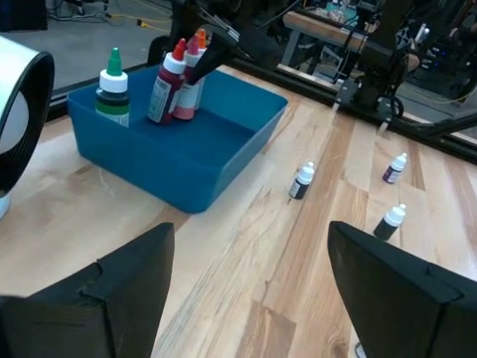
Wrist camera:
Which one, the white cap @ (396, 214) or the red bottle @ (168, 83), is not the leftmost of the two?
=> The white cap.
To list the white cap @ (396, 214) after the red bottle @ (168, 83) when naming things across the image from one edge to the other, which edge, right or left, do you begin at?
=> Left.
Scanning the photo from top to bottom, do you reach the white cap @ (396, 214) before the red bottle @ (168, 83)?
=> No.
